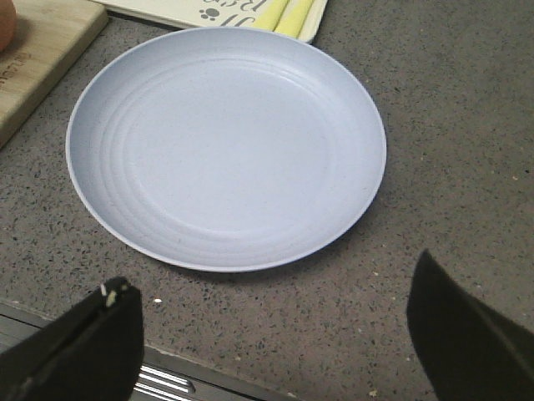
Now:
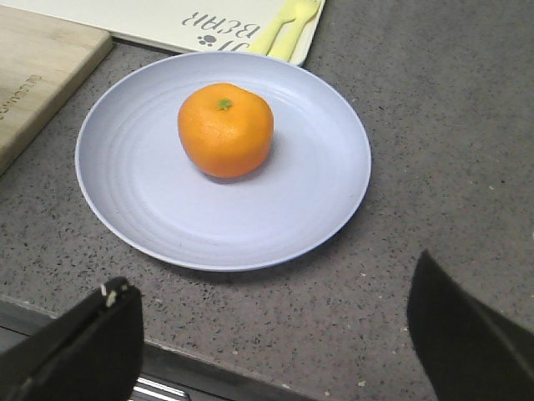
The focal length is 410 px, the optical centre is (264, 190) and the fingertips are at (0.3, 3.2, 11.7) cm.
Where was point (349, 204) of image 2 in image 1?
[362, 198]
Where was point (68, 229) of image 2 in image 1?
[59, 222]
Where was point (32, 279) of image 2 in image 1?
[21, 277]
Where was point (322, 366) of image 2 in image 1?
[331, 373]
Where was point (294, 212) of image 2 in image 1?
[302, 205]
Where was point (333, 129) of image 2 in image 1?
[345, 113]
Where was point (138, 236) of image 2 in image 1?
[133, 232]
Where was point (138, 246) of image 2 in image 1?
[132, 244]
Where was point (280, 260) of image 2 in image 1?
[287, 260]
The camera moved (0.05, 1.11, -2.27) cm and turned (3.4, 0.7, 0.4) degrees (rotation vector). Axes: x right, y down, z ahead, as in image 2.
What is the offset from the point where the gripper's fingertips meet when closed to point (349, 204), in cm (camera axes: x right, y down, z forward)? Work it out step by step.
Match in image 1: (362, 198)
Lens distortion: small
With the camera's turn undone = (362, 198) rotated by (-3.4, -0.7, -0.4) degrees = (357, 222)
Parallax in y = 222 - 204 = 18 px
Pixels from centre = 222 - 190 = 32 px
Depth = (focal length * move down - pixels from centre * move ahead) / parallax = (410 * 1.11 - 32 * (-2.27)) / 18 = (455.1 - (-72.64)) / 18 = 527.74 / 18 = 29.3 cm
Right of the camera = (x - centre x) * depth / focal length = (349 - 264) * 29.3 / 410 = 6.1 cm
Down from the camera = (y - centre y) * depth / focal length = (204 - 190) * 29.3 / 410 = 1.0 cm
From the fingertips = (right, down, depth) - fingertips = (6.1, 1.0, 29.3) - (0.3, 3.2, 11.7) = (5.8, -2.2, 17.6) cm
Between the fingers? no
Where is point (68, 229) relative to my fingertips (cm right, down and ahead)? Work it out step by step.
Match in image 1: (59, 222)
Lens distortion: small
With the camera's turn undone = (59, 222) rotated by (-3.4, -0.7, -0.4) degrees = (52, 248)
Parallax in y = 248 - 229 = 19 px
Pixels from centre = 248 - 190 = 58 px
Depth = (focal length * move down - pixels from centre * move ahead) / parallax = (410 * 1.11 - 58 * (-2.27)) / 19 = (455.1 - (-131.66)) / 19 = 586.76 / 19 = 30.9 cm
Right of the camera = (x - centre x) * depth / focal length = (68 - 264) * 30.9 / 410 = -14.8 cm
Down from the camera = (y - centre y) * depth / focal length = (229 - 190) * 30.9 / 410 = 2.9 cm
From the fingertips = (right, down, depth) - fingertips = (-14.8, 2.9, 30.9) - (0.3, 3.2, 11.7) = (-15.1, -0.3, 19.2) cm
Between the fingers? no
